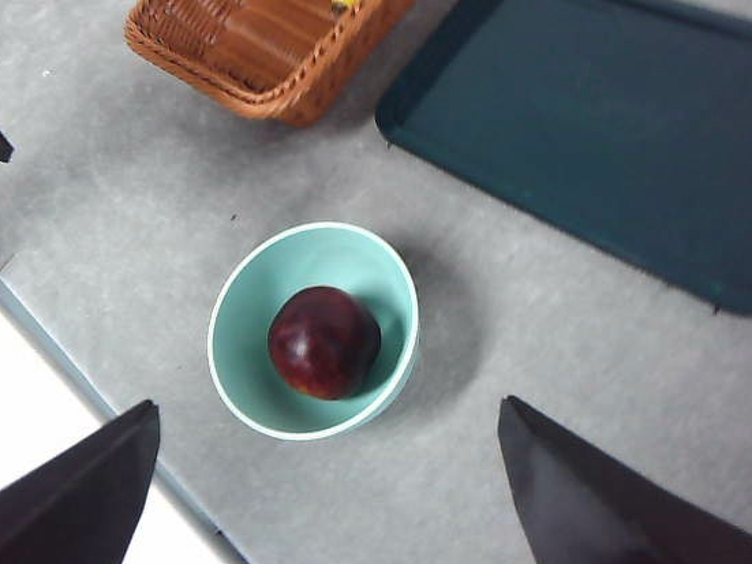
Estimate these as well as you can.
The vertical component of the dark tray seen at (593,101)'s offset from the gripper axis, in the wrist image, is 33 mm up.
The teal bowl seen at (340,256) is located 227 mm from the end effector's fingertips.
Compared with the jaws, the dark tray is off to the right.
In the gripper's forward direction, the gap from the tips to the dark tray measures 278 mm.
